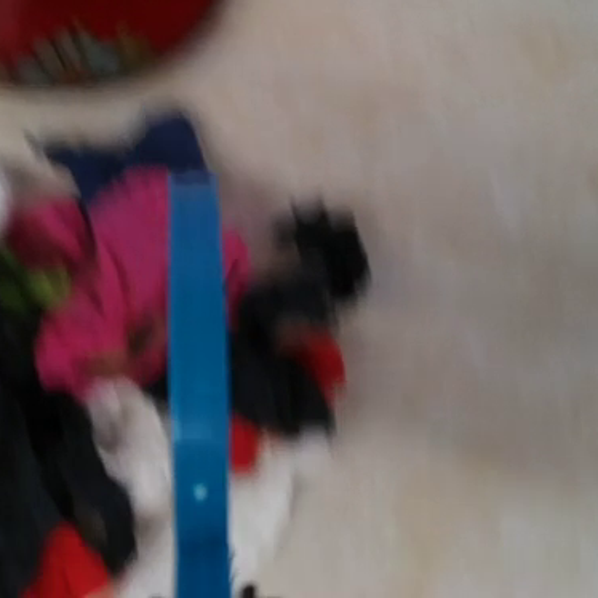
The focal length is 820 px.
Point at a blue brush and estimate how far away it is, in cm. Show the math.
Pixel: (199, 325)
Edges: (170, 385), (227, 385)
Span in the image = 227 − 170 = 57 px
True span ≈ 1.0 cm
Distance from the camera = focal length × true span ÷ span in the image = 820 × 1.0 ÷ 57 = 14.4 cm
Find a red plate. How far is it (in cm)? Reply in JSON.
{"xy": [7, 18], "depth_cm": 38.6}
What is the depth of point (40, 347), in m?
0.291
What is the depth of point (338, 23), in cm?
39.9
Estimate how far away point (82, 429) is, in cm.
28.8
